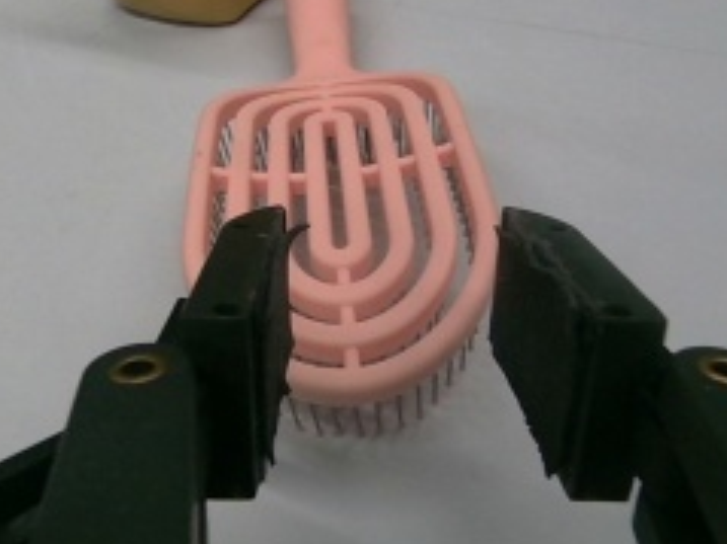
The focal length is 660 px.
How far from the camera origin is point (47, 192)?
217mm

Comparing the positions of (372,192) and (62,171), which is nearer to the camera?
(372,192)

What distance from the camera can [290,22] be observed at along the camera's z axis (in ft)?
0.767

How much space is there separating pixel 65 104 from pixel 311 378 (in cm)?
18.3

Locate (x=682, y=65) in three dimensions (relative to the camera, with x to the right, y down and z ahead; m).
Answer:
(0.123, -0.080, 0.255)

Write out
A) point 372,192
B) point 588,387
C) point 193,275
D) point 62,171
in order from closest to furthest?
point 588,387 → point 193,275 → point 372,192 → point 62,171

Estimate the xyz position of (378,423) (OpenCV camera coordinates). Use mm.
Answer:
(3, 35, 155)

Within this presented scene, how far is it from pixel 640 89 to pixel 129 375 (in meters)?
0.229

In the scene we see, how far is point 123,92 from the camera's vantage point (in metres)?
0.258

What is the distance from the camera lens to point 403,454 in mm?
150

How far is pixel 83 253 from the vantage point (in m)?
0.197

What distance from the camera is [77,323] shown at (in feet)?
0.588

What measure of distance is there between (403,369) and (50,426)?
0.088 meters

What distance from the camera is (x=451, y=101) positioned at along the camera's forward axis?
0.603ft

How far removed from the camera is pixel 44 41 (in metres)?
0.289

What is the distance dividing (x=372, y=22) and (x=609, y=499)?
0.823 feet

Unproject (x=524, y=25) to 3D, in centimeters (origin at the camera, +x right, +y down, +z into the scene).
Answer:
(6.9, -10.6, 28.2)

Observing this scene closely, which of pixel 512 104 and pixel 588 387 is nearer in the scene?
pixel 588 387

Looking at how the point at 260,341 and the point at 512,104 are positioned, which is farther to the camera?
the point at 512,104

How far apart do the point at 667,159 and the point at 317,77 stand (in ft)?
0.382

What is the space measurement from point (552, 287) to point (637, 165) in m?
0.151

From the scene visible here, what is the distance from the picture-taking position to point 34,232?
0.670ft

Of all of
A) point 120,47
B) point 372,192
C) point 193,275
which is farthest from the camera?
point 120,47
